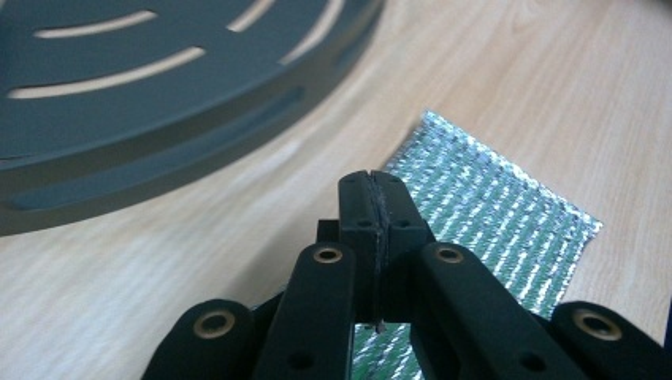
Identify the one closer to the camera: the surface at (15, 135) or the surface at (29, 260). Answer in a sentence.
Looking at the surface at (15, 135) and the surface at (29, 260), what sits nearer the lens is the surface at (29, 260).

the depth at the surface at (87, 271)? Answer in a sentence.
The depth of the surface at (87, 271) is 0.128 m.

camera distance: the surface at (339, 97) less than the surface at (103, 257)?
No

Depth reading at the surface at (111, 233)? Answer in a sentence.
The z-distance from the camera to the surface at (111, 233) is 0.136 m.

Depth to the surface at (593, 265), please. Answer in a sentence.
From where the picture was taken, the surface at (593, 265) is about 0.159 m away.

